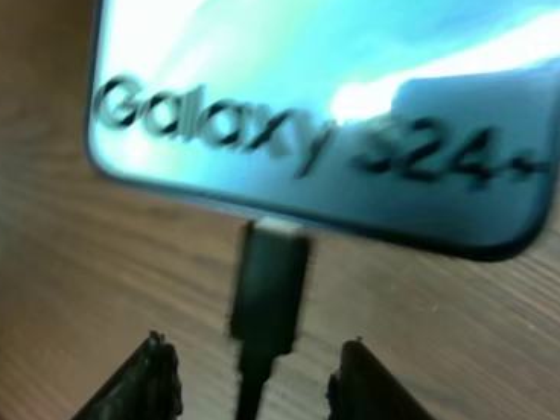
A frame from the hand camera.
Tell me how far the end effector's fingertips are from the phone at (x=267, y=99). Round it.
roughly 0.05 m
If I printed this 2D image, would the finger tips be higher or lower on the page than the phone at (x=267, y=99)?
lower
